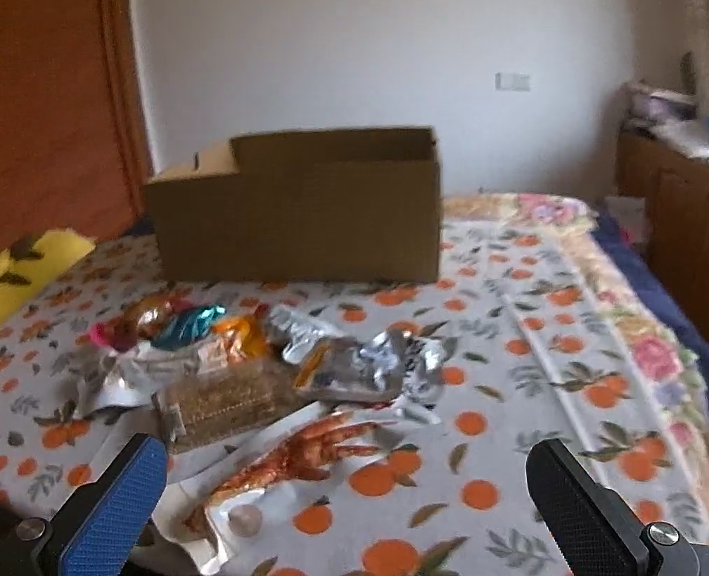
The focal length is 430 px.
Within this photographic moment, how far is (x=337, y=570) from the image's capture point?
0.177m

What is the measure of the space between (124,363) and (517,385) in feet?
0.951

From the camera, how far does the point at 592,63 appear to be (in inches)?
68.56

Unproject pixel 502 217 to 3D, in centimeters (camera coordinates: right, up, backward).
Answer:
(46.4, 22.4, -129.3)

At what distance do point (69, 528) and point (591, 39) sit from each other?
243.1cm

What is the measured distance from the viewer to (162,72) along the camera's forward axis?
2003 mm

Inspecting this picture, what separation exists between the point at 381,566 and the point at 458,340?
20.0cm

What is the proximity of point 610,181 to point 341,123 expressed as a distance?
1479 millimetres

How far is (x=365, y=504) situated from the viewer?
0.699 feet

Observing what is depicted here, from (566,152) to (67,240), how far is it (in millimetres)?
2192

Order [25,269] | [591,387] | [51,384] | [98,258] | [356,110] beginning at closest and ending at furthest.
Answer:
[591,387] → [51,384] → [98,258] → [25,269] → [356,110]

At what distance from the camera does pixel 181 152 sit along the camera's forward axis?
2.233 meters

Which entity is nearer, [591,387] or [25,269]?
[591,387]

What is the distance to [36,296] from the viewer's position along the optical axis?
47.4 cm

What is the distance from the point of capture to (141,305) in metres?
0.355

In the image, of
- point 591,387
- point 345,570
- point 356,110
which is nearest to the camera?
point 345,570

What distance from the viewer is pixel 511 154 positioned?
2047mm

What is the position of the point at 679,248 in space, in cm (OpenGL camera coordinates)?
(133.7, 18.4, -141.4)

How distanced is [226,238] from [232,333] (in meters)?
0.146

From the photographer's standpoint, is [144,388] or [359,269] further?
[359,269]

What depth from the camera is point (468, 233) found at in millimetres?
536

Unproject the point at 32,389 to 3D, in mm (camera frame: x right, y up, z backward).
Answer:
(-291, -87, -303)

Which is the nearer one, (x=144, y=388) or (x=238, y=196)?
(x=144, y=388)
